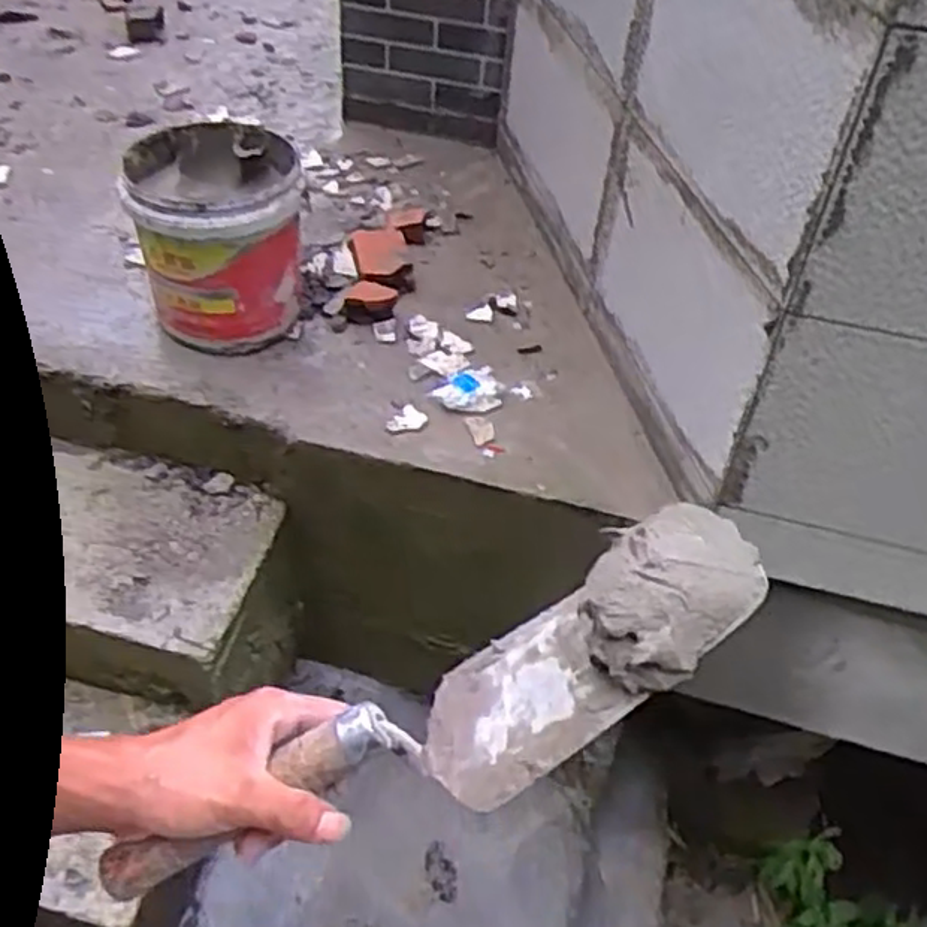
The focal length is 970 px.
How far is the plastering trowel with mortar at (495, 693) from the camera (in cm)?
52.5
